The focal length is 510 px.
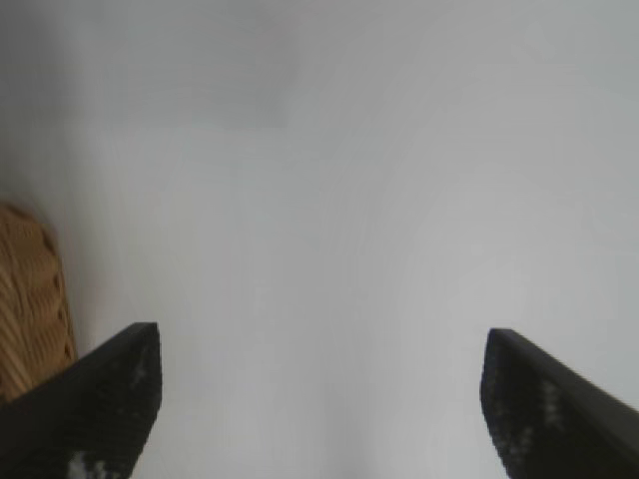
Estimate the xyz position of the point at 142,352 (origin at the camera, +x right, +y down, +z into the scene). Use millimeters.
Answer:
(-38, 26, 108)

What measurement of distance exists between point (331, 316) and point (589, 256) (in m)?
0.149

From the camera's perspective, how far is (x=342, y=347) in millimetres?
301

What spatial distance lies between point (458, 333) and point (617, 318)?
0.295ft

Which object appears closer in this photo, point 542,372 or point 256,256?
point 542,372

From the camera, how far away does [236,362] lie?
30.4 centimetres

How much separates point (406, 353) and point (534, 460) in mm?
206

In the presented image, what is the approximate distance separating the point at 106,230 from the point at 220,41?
12.4 cm

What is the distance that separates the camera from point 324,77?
0.281 m

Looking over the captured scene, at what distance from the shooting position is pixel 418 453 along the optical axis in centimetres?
31.0

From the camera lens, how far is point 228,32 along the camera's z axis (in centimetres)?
27.9

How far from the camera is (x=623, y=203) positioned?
287 mm

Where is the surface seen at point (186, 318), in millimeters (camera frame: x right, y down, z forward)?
(-80, 53, 300)

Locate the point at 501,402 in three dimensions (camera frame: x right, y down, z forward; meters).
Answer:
(0.039, 0.038, 0.112)

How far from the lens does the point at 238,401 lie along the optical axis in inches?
12.11

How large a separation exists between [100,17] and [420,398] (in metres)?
0.280

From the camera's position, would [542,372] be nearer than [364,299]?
Yes

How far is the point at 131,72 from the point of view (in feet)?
0.925

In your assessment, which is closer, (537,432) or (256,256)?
(537,432)

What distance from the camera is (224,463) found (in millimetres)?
313

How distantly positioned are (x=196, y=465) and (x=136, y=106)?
0.215 m
